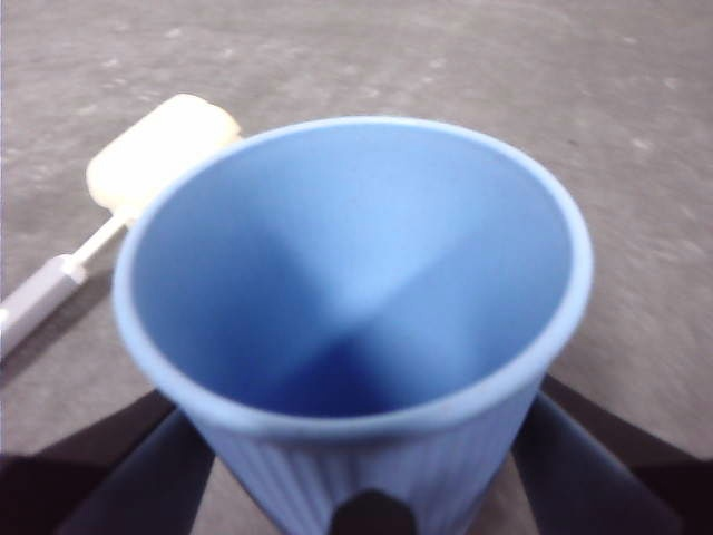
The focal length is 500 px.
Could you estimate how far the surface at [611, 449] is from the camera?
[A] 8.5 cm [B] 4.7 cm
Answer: A
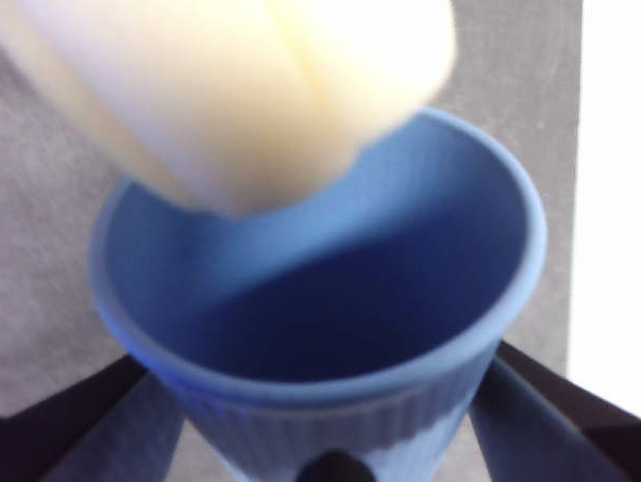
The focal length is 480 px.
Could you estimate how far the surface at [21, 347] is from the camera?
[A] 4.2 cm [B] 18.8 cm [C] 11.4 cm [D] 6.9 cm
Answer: B
